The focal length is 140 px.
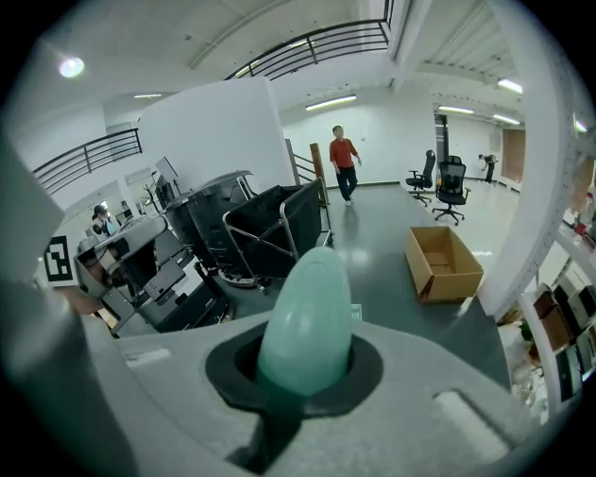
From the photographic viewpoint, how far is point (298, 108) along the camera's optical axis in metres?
3.051

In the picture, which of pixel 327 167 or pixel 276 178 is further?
pixel 327 167

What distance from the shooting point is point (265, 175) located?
151.7 cm

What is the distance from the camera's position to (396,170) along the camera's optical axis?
10.001ft

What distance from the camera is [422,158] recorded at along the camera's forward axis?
2.583 m

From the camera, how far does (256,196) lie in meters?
1.185

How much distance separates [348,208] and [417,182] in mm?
1860

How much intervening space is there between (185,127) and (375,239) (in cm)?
300.2

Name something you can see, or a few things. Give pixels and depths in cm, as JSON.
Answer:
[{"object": "person", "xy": [344, 161], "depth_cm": 235.2}]

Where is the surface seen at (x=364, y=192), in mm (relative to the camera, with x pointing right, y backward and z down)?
(1577, -3141, -1109)

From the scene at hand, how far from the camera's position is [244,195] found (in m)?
1.186

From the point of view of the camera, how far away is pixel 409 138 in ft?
8.158

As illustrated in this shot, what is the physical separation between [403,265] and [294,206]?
113.5 centimetres

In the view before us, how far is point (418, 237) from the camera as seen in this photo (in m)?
1.074

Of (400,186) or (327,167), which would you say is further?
(327,167)

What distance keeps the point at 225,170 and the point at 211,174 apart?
0.280m

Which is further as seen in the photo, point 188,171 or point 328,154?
point 328,154

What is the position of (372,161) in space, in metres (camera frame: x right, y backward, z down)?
(1.928, -3.191, -1.988)
